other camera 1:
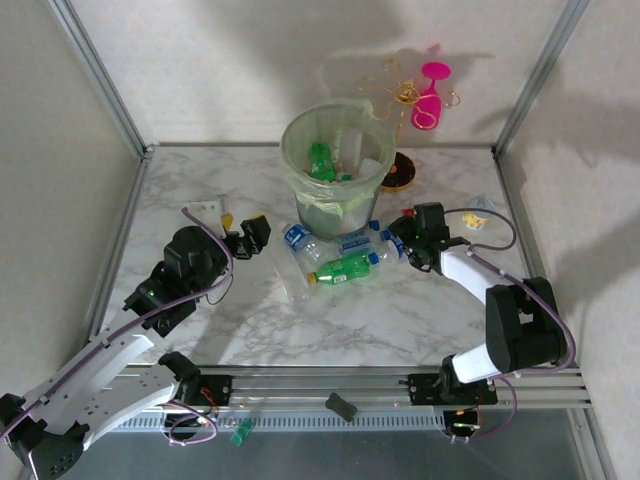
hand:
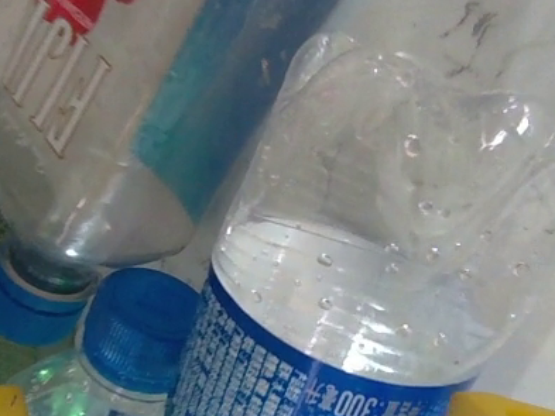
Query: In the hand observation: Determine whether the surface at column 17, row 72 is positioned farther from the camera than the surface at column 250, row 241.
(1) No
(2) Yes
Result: (2)
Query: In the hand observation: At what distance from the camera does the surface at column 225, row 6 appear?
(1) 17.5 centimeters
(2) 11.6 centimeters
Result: (2)
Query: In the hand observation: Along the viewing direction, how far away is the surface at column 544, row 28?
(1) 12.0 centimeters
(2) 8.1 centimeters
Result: (1)
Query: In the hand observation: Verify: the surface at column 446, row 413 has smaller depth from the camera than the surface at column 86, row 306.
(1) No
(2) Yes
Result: (2)
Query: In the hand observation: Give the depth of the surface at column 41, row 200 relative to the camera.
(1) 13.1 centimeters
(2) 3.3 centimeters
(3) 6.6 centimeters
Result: (1)
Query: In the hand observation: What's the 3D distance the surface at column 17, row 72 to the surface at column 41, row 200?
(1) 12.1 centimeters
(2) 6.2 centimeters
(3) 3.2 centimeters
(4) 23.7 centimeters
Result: (3)
